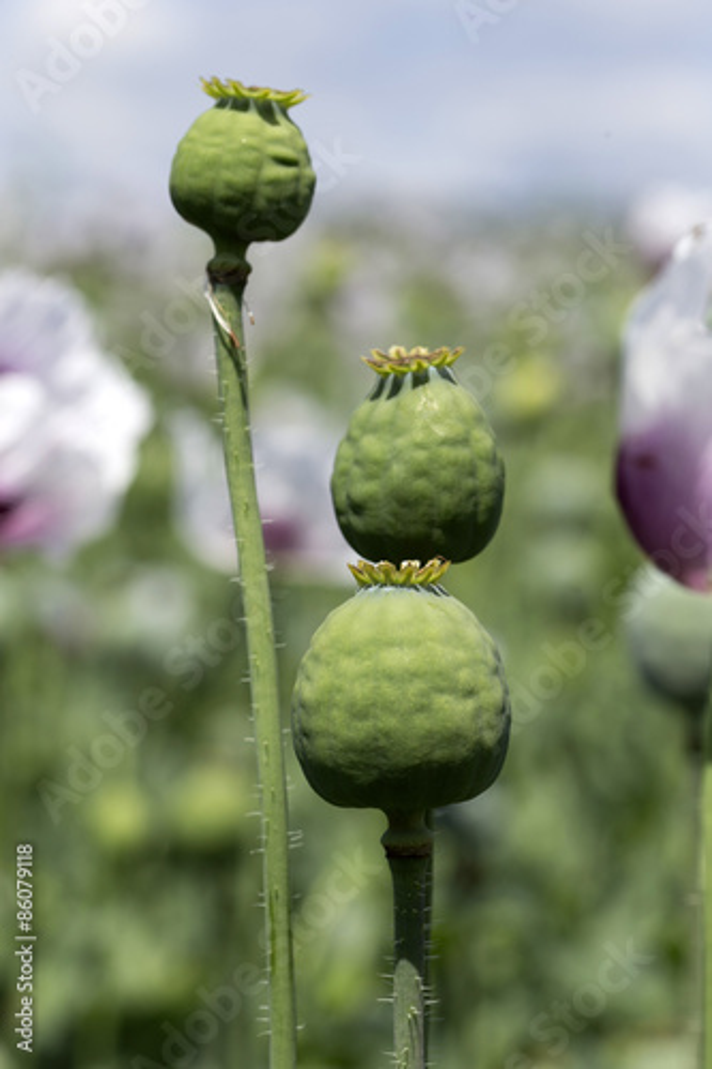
> How much is the distance from the background flower @ (x=276, y=488) to the surface at (x=161, y=689) (meters)?
That's roughly 0.119 meters.
> How far does the surface at (x=16, y=490) lie from the point of view of this shot (meters)?
It's about 0.723 meters away.
> How far is the green poppy seed pod @ (x=400, y=698) from me, looking through this camera (meters)?
Maybe 0.452 meters.
> Work out how far the background flower @ (x=276, y=488) is from the camera's viewpoint. In meters, please.
The camera is 1.200 meters from the background flower @ (x=276, y=488).
> depth from camera for the surface at (x=161, y=689)
In meters, please.
Somewhere near 1.242 meters.
> What is the distance between the green poppy seed pod @ (x=400, y=698) and the surface at (x=289, y=565), measured point to point (meters)?
Best guess: 0.772 meters.
